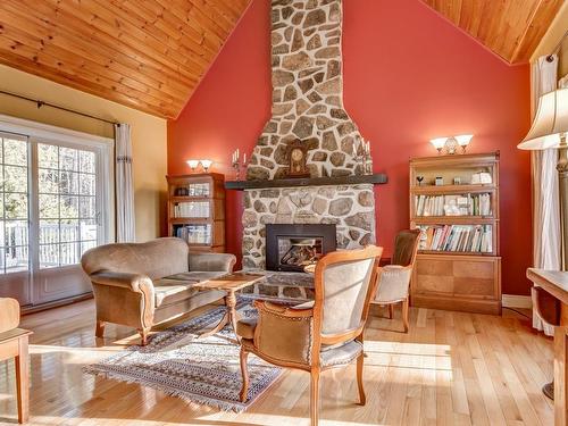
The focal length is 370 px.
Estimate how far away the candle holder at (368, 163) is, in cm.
489.8
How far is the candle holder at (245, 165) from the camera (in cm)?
574.2
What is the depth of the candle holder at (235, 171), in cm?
572.7
